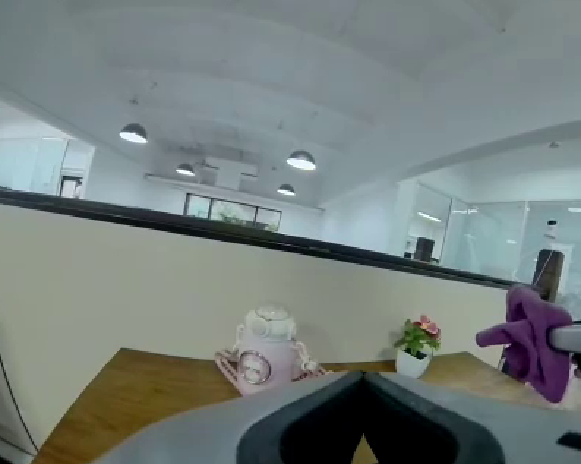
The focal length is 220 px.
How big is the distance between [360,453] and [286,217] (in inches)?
213.48

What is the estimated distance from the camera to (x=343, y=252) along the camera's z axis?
0.497 meters

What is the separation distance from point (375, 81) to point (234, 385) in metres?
3.896

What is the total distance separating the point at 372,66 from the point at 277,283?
140.15 inches

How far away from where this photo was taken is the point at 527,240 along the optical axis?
2.098m

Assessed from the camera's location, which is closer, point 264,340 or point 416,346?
point 264,340

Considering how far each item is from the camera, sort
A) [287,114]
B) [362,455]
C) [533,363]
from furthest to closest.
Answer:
1. [287,114]
2. [362,455]
3. [533,363]

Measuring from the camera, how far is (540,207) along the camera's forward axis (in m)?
1.957

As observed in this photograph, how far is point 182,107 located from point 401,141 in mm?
4438

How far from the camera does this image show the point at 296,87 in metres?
3.571

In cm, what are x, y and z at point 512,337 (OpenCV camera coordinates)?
(22.5, 10.6, 13.4)

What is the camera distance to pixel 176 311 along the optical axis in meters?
0.435

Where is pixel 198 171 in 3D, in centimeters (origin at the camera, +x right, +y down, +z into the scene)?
(-234.7, -152.0, 570.0)

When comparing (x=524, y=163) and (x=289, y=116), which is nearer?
(x=524, y=163)

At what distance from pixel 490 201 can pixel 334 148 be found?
11.003 feet

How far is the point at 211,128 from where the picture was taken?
500.0cm

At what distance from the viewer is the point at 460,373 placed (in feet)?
1.315

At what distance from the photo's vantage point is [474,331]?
0.533 meters

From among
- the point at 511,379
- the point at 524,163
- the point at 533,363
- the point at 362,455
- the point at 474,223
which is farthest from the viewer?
the point at 474,223

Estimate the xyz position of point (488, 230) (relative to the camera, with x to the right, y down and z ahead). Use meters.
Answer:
(3.388, -0.148, 2.862)

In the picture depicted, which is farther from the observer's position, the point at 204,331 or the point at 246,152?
the point at 246,152

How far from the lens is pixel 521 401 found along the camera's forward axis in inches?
9.30

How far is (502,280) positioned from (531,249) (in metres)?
2.997
